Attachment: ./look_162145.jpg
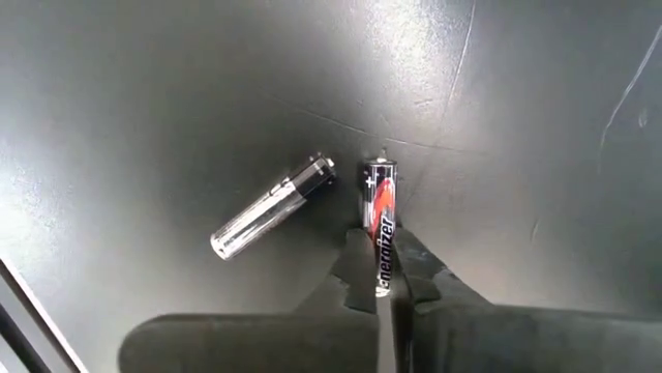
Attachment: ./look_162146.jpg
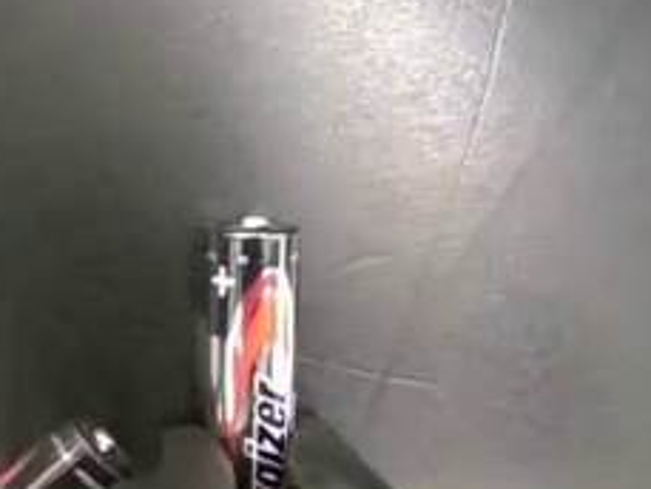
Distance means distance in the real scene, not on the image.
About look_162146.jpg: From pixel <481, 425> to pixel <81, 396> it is 0.050 m.
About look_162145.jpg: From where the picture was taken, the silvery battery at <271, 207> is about 0.107 m away.
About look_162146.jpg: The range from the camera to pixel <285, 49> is 0.107 m.
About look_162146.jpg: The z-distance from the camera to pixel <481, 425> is 0.119 m.
